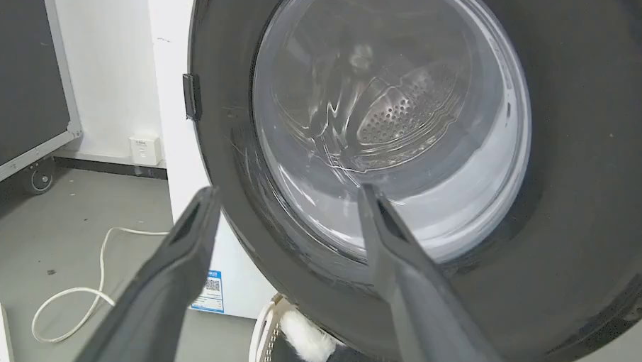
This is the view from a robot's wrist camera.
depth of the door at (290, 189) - 533 mm
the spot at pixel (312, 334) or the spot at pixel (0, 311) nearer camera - the spot at pixel (312, 334)
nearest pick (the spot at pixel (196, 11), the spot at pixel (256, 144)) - the spot at pixel (196, 11)
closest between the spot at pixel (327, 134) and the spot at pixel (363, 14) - the spot at pixel (363, 14)
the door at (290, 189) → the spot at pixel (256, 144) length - 89 mm
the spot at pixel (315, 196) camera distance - 544 mm
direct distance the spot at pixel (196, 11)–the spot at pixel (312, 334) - 474 mm
